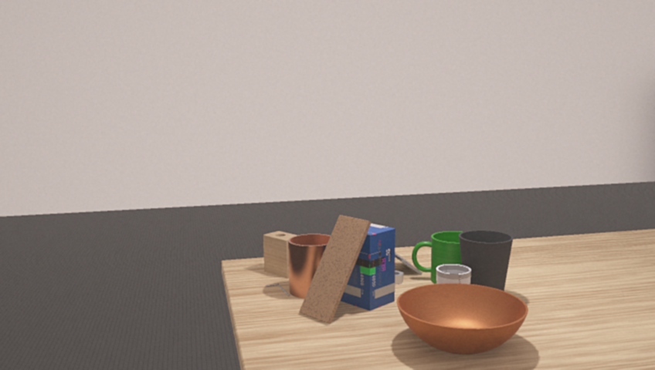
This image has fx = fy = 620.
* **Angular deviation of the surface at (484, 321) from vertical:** 48 degrees
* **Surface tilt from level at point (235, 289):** 0 degrees
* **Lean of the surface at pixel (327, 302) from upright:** 33 degrees
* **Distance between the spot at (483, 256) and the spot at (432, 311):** 14.0 centimetres
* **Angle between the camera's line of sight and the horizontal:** 9 degrees
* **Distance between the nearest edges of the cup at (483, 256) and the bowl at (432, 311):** 6.7 centimetres
